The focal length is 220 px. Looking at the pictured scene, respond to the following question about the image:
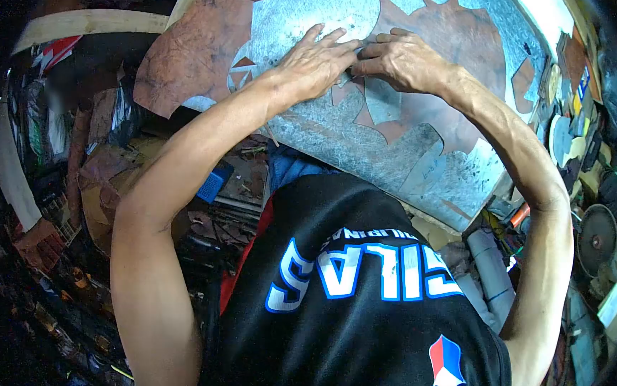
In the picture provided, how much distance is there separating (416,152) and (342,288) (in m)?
0.334

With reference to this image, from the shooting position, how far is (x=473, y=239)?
155.1 centimetres

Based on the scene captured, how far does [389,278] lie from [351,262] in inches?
1.80

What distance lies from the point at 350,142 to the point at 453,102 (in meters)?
0.210

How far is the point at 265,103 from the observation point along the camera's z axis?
22.8 cm

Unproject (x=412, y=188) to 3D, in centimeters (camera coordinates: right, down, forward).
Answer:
(22.5, -1.1, 43.8)

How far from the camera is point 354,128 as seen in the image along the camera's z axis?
380 millimetres

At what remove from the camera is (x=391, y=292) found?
195 mm

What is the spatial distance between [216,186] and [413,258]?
130.7cm

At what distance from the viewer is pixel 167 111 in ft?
1.103

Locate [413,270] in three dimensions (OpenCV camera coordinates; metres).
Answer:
(0.113, 0.084, 0.207)

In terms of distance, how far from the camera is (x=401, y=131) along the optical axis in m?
0.379

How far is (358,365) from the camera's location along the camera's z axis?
17.1 cm

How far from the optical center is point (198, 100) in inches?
13.35

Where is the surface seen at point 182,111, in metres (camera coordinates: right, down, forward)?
(-0.238, -0.154, 0.346)

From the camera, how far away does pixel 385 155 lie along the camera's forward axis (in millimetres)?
406
